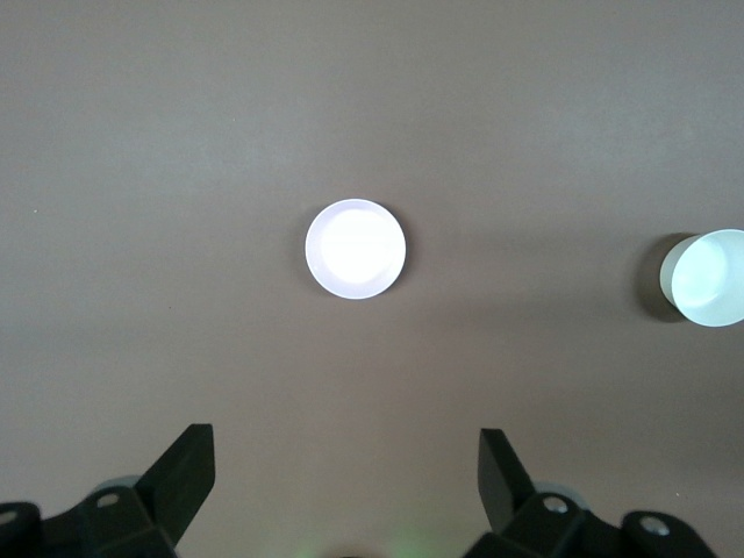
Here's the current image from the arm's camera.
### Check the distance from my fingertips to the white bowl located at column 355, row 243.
About 424mm.

